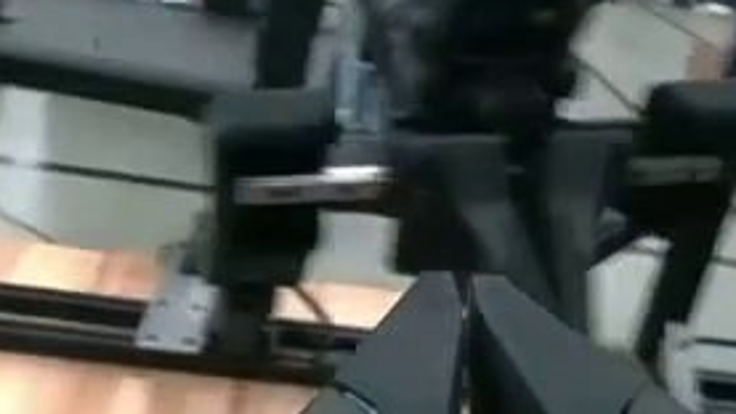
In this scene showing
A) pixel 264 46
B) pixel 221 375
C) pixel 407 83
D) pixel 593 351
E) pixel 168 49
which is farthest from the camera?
pixel 168 49

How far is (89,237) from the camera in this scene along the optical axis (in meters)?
2.568

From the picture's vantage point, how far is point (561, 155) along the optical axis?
0.263m

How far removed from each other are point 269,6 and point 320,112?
39.5 centimetres

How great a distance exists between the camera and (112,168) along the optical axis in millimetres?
2987

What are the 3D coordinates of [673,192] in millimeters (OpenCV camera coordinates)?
(110, -5, 306)

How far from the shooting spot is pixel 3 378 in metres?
0.685

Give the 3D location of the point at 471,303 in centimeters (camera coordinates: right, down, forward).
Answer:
(1.2, 1.1, 9.8)

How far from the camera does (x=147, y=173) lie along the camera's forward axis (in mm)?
3020

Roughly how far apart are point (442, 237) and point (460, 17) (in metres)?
0.068

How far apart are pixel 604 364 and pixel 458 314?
19 mm

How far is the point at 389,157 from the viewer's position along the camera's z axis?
0.266m

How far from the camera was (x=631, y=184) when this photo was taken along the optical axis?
0.984 ft

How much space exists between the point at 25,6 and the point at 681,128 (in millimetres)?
1009

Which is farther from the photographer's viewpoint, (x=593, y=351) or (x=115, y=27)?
(x=115, y=27)

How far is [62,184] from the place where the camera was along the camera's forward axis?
2822mm

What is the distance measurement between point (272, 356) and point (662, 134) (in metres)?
0.518

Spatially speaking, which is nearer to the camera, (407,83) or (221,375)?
(407,83)

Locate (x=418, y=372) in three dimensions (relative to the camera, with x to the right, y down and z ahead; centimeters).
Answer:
(0.5, 1.5, 7.8)

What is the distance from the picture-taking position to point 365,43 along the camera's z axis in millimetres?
328

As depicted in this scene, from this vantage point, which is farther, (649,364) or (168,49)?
(168,49)

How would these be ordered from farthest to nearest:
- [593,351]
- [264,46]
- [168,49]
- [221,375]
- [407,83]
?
[168,49]
[221,375]
[264,46]
[407,83]
[593,351]
